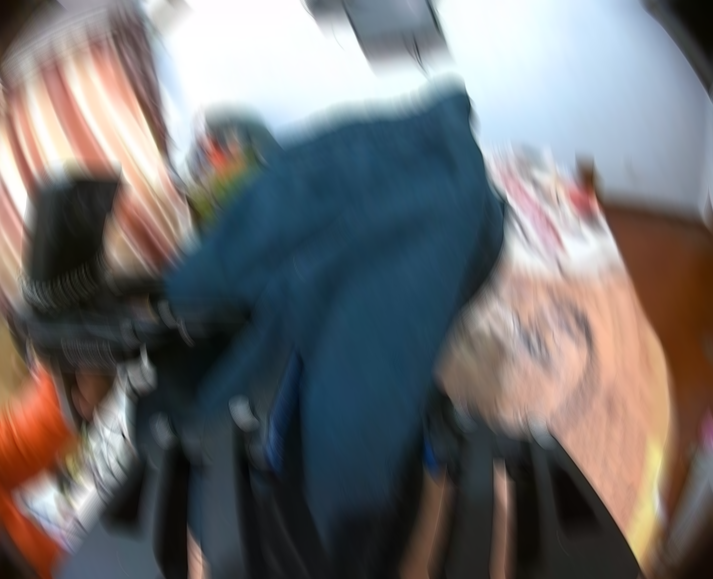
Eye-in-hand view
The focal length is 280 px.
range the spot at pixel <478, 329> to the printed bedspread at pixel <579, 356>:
5in
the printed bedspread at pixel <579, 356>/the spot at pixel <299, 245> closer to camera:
the spot at pixel <299, 245>
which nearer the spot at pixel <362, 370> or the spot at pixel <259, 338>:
the spot at pixel <362, 370>
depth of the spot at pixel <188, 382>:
5in
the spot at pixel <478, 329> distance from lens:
11in
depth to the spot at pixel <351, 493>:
3in
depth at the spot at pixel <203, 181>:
55in
